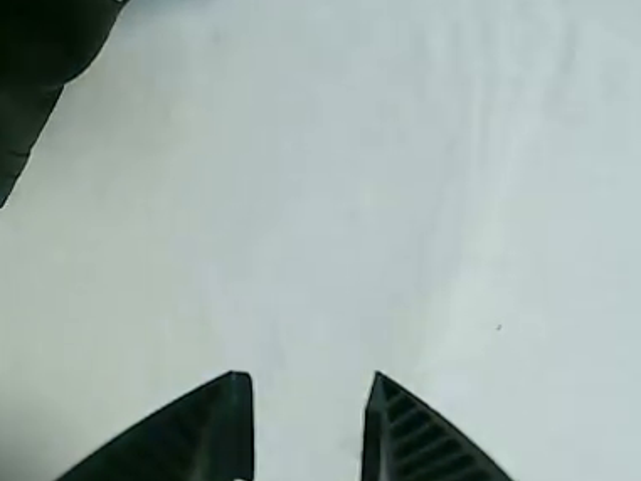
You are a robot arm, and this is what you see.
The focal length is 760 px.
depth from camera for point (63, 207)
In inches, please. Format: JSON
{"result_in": 8.5}
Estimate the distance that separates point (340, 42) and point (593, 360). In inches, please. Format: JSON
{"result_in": 4.9}
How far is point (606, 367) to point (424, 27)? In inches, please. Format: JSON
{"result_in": 4.6}
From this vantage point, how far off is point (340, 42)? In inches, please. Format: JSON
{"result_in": 8.4}
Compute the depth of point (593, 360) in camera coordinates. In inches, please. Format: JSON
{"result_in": 9.4}
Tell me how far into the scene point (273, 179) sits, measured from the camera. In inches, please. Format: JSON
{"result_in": 8.6}
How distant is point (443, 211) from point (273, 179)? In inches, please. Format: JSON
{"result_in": 2.0}
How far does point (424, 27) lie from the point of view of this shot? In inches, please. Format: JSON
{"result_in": 8.5}
